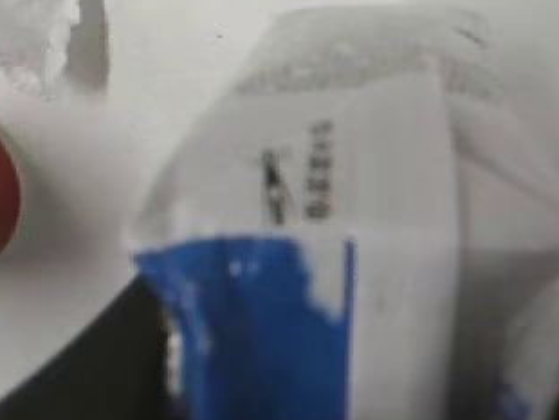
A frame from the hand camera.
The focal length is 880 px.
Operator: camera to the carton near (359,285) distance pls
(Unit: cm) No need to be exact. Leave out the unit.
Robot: 7
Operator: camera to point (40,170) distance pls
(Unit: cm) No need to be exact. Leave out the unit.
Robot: 27
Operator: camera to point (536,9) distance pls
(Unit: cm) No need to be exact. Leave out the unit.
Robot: 24
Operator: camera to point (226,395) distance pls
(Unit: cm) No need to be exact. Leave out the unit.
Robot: 8
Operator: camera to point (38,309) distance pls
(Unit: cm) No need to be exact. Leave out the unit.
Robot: 29
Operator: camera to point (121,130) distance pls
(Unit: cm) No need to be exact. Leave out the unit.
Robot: 27
